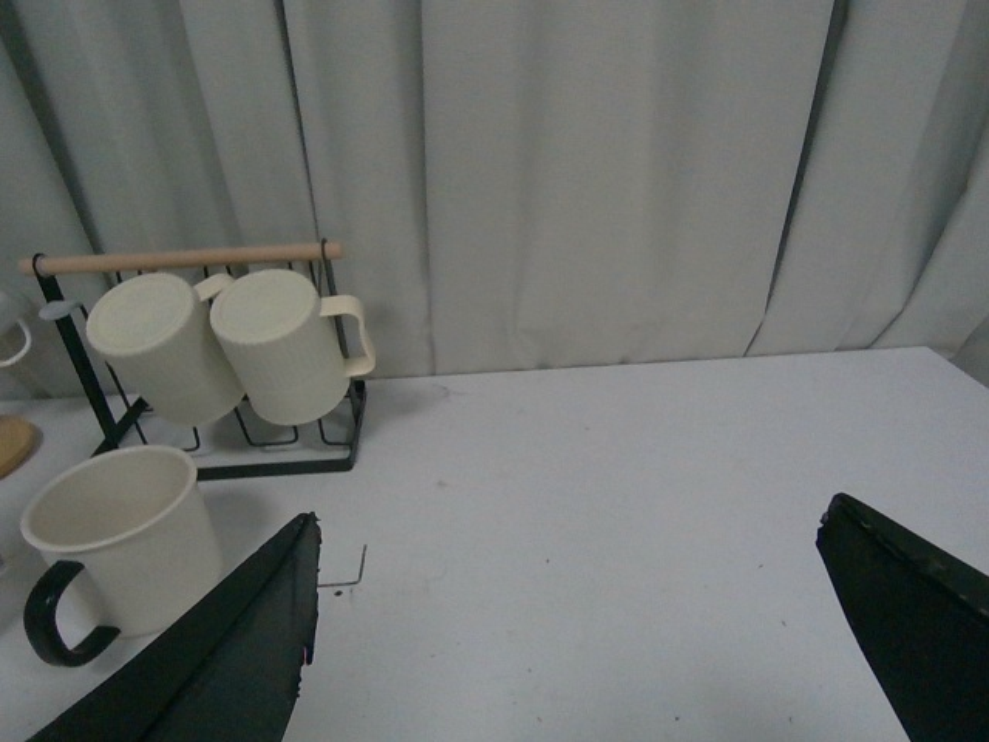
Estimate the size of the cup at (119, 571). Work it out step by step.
Physical size ≈ 11.2 cm
Edges: (74, 467), (147, 633)
Size in the image = √((147 - 74)² + (633 - 467)²) = 181 px
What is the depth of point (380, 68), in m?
0.461
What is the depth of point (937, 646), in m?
0.076
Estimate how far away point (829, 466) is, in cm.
51.0
